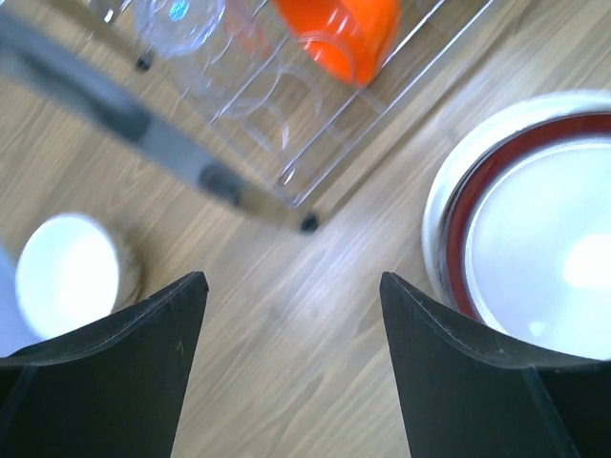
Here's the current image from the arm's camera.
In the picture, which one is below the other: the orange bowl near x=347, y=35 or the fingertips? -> the fingertips
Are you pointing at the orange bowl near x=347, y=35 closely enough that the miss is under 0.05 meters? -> yes
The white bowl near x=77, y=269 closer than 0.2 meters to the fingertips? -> no
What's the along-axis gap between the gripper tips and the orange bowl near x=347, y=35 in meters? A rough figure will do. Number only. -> 0.21
